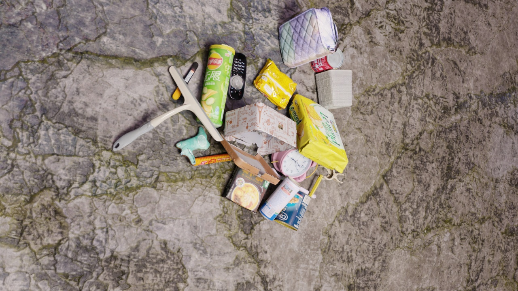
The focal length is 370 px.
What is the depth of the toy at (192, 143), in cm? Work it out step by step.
Edge pixels: (180, 154), (206, 135)
Real size across the view ≈ 8.7 cm
Size in pixels = √((206 - 180)² + (154 - 135)²) = 32 px
Depth = focal length × real size / size in pixels = 370 × 8.7 / 32 = 100.6 cm
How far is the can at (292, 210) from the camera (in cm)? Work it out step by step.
Edge pixels: (302, 192), (284, 226)
Real size across the view ≈ 11.5 cm
Size in pixels = √((302 - 284)² + (226 - 192)²) = 38 px
Depth = focal length × real size / size in pixels = 370 × 11.5 / 38 = 112.0 cm
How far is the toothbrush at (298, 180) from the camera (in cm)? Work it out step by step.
Edge pixels: (316, 165), (316, 197)
Real size across the view ≈ 10.0 cm
Size in pixels = 197 - 165 = 32 px
Depth = focal length × real size / size in pixels = 370 × 10.0 / 32 = 115.6 cm
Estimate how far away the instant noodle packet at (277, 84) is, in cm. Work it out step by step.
Edge pixels: (260, 70), (289, 98)
Real size across the view ≈ 12.1 cm
Size in pixels = √((289 - 260)² + (98 - 70)²) = 40 px
Depth = focal length × real size / size in pixels = 370 × 12.1 / 40 = 111.9 cm
